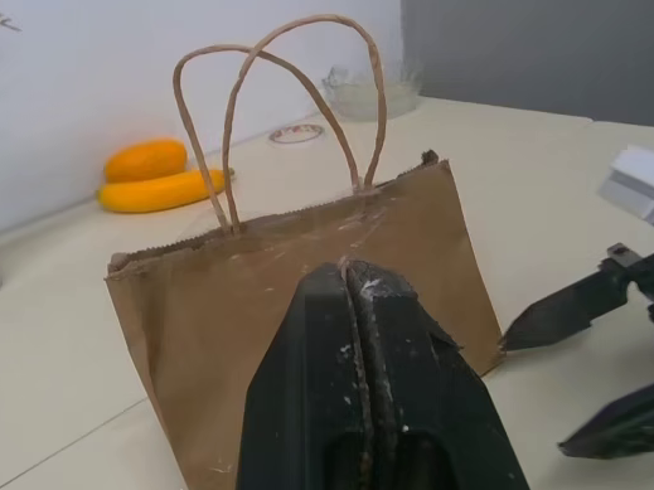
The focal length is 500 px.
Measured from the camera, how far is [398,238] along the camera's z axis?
0.26 meters

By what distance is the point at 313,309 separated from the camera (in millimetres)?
73

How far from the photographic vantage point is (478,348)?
292mm

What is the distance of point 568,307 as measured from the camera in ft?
0.91

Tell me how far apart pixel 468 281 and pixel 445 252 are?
24 millimetres

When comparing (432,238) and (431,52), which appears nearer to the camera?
(432,238)

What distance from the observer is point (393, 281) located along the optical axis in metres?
0.08

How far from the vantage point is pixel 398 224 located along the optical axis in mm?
263

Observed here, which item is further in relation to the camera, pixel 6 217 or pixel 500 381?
pixel 6 217

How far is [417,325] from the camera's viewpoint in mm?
72

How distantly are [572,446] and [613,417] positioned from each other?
21 millimetres

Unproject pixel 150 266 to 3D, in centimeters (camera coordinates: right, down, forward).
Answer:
(-7.5, 0.9, 20.8)

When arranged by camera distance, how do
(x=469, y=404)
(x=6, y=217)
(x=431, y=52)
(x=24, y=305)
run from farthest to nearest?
(x=431, y=52) → (x=6, y=217) → (x=24, y=305) → (x=469, y=404)

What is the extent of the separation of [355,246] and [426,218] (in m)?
0.05

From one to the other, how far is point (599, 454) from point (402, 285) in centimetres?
18.8

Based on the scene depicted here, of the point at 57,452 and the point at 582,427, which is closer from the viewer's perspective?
the point at 582,427

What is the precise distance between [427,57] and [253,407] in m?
0.92

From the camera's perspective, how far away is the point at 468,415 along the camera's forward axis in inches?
2.43

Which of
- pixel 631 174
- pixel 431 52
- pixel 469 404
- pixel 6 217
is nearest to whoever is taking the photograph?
pixel 469 404

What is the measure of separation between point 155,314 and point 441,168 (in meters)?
0.17

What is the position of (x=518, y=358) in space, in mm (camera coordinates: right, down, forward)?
(116, 69, 308)

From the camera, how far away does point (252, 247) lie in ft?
0.75

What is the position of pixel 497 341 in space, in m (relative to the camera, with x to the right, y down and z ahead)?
(0.100, 0.058, 0.300)
